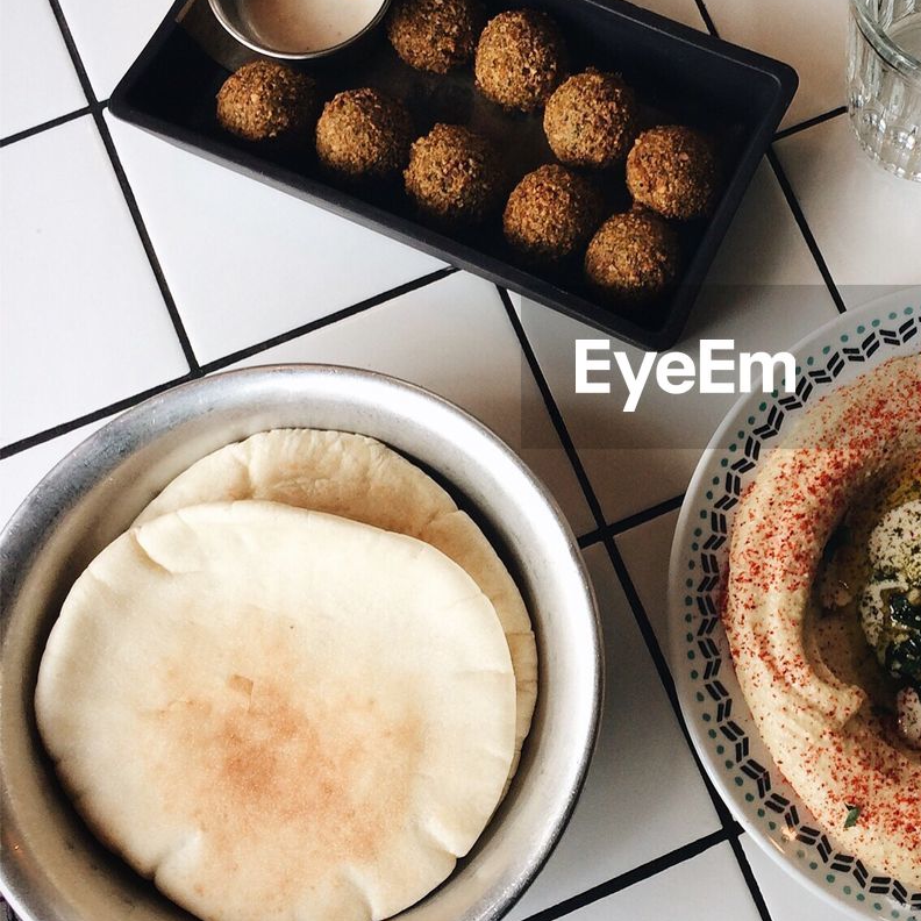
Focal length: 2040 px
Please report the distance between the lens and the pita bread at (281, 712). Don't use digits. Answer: sixty-one centimetres
